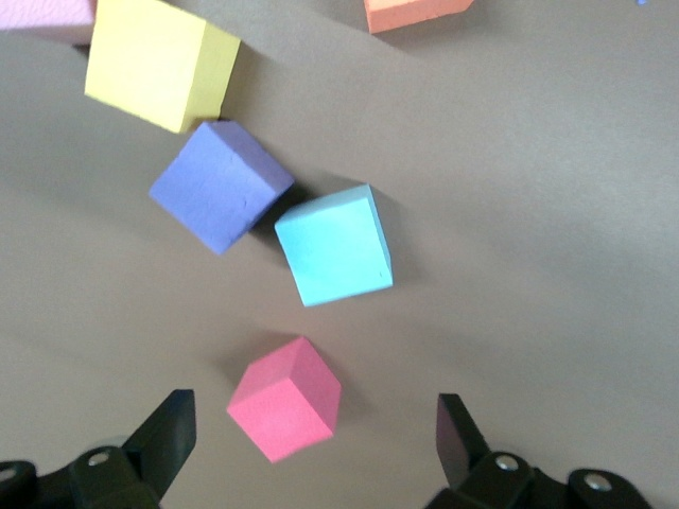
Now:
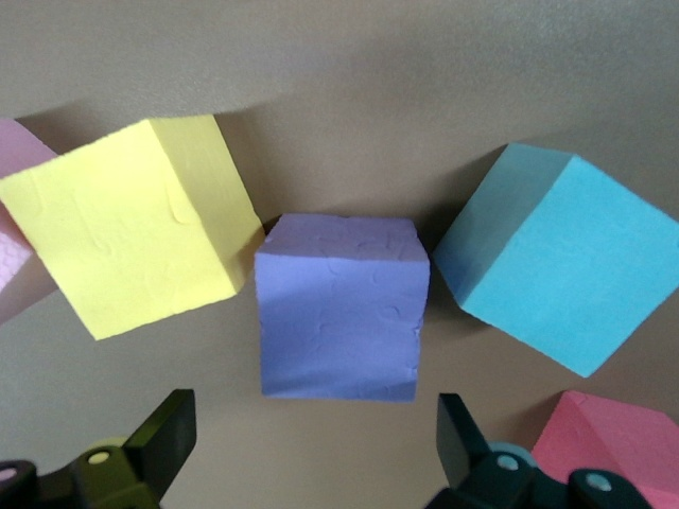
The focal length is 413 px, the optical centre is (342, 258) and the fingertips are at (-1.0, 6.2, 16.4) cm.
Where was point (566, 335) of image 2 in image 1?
[311, 277]
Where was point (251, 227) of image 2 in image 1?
[212, 112]
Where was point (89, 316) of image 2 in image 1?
[92, 78]
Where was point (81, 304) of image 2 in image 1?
[92, 69]
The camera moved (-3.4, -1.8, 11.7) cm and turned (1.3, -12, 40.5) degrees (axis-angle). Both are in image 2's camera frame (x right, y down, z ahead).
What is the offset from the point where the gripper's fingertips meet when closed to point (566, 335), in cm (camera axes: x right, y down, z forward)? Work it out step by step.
In image 1: (311, 277)
Lens distortion: small
Corrected for the turn = (311, 277) rotated by (-1.3, 12, -40.5) degrees = (414, 272)
Disparity in x = 414 - 566 = -152 px
Pixels from centre = 414 - 342 = 72 px
Depth = (focal length * move right - pixels from centre * move ahead) / disparity = (413 * (-3.4) - 72 * 11.7) / (-152) = (-1404.2 - 842.4) / (-152) = -2246.6 / (-152) = 14.8 cm
Right of the camera = (x - centre x) * depth / focal length = (566 - 342) * 14.8 / 413 = 8.0 cm
Down from the camera = (y - centre y) * depth / focal length = (335 - 258) * 14.8 / 413 = 2.8 cm
From the fingertips = (right, down, depth) - fingertips = (8.0, 2.8, 14.8) - (-1.0, 6.2, 16.4) = (9.0, -3.4, -1.6) cm
Would the fingertips close on that exact spot? no
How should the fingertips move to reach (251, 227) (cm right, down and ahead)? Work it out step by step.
In image 1: (212, 112)
Lens distortion: small, but the parallax is too slight for a reliable depth
Depth by eye: about 18.2 cm
Right of the camera = (x - centre x) * depth / focal length = (251 - 342) * 18.2 / 413 = -4.0 cm
Down from the camera = (y - centre y) * depth / focal length = (227 - 258) * 18.2 / 413 = -1.4 cm
From the fingertips = (right, down, depth) - fingertips = (-4.0, -1.4, 18.2) - (-1.0, 6.2, 16.4) = (-3.0, -7.6, 1.8) cm
Would the fingertips close on that exact spot? no
